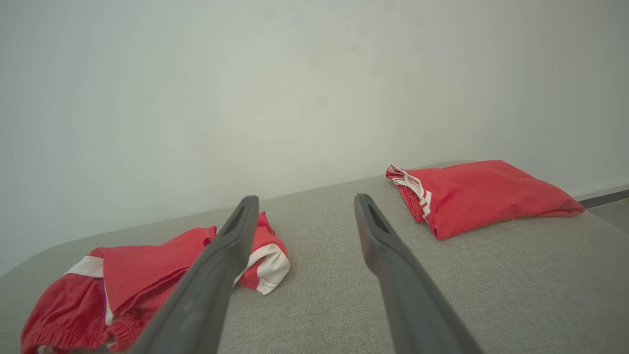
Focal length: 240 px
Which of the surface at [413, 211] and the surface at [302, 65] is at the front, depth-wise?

surface at [413, 211]

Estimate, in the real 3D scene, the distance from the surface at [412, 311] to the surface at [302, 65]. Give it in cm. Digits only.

57.7

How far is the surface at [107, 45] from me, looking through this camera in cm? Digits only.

51.0

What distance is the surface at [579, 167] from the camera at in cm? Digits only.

64.6

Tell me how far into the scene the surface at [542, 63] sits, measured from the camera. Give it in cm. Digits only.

53.9

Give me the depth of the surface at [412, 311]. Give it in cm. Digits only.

6.3

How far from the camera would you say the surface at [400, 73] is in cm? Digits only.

54.7

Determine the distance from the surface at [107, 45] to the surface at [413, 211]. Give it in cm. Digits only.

72.4

